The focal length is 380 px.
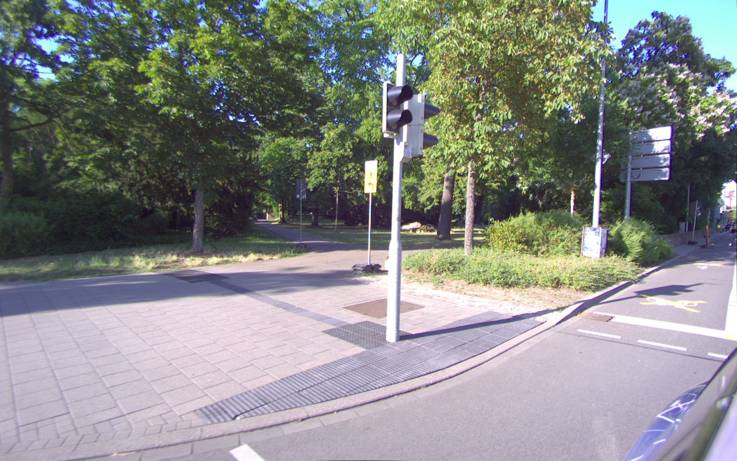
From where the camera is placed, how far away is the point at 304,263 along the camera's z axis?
11.3 m

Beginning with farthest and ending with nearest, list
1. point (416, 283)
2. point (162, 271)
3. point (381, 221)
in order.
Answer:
1. point (381, 221)
2. point (162, 271)
3. point (416, 283)

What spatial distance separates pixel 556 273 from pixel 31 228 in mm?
14752

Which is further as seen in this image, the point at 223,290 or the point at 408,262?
the point at 408,262

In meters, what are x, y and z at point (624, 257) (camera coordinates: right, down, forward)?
(7.90, 0.91, 11.55)

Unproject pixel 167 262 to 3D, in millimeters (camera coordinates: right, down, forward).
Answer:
(-5869, 1057, 11381)

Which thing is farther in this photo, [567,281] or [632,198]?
[632,198]

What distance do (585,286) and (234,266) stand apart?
8.76m

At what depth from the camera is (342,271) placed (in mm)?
10118

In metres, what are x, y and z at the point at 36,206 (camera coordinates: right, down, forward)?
(-10.87, -0.61, 12.67)

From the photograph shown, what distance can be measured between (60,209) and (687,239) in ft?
112

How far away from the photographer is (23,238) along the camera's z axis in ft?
37.2

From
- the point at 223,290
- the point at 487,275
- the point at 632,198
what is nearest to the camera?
the point at 223,290

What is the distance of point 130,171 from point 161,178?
125 inches

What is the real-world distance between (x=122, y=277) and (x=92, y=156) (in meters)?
4.97

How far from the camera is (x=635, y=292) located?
26.6ft

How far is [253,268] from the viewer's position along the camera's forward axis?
1035cm

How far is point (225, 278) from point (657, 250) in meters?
15.1

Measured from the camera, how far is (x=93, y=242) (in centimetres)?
1366

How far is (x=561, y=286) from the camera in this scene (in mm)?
7999

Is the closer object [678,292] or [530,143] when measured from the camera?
[678,292]

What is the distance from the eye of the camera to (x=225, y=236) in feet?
71.6

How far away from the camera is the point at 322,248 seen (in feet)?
52.9
